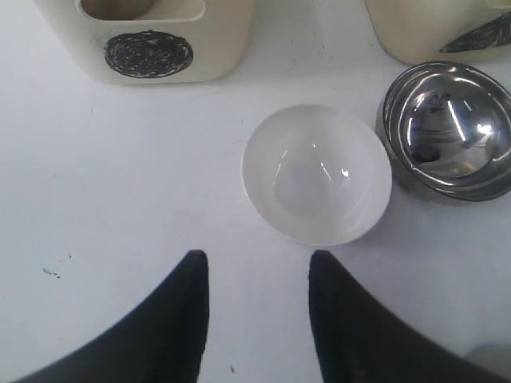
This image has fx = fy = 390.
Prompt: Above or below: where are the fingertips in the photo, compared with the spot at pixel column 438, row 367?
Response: above

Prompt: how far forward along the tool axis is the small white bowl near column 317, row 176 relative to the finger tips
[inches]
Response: 8.6 in

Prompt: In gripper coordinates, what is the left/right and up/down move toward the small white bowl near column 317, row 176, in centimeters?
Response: 5.2 cm to the right, 5.0 cm down

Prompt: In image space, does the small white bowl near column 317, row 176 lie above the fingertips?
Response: yes

